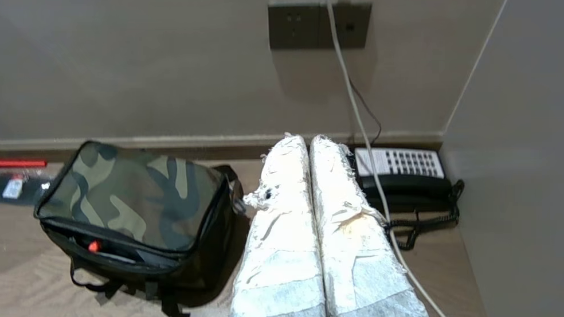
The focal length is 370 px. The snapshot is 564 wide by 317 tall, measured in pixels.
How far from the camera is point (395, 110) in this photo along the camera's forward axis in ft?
2.731

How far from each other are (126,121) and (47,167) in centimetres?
28.0

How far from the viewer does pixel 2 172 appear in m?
0.930

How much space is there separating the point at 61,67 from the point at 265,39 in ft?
1.362

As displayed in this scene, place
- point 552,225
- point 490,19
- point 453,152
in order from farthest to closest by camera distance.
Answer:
point 453,152 > point 490,19 > point 552,225

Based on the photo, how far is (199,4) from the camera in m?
0.642

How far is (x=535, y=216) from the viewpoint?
56.1cm

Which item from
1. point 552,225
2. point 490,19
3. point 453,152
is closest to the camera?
point 552,225

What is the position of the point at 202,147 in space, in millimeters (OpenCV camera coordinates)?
(-197, -28, 910)

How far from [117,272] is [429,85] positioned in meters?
0.706

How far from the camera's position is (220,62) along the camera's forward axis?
731 mm

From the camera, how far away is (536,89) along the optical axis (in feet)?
1.832

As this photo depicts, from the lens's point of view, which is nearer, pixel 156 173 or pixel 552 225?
pixel 552 225

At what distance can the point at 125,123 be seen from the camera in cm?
85.9

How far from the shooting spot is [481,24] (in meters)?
0.673

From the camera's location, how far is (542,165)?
1.791 feet

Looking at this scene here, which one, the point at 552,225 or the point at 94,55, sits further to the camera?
the point at 94,55

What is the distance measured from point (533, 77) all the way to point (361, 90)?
0.308 m

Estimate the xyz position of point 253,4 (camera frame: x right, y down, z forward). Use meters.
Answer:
(-0.050, -0.263, 0.643)

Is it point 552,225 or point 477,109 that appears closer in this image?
point 552,225

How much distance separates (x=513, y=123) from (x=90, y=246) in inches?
30.16

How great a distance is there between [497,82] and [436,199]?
0.274m

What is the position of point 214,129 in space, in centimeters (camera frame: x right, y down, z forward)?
(-16.0, -6.7, 87.8)
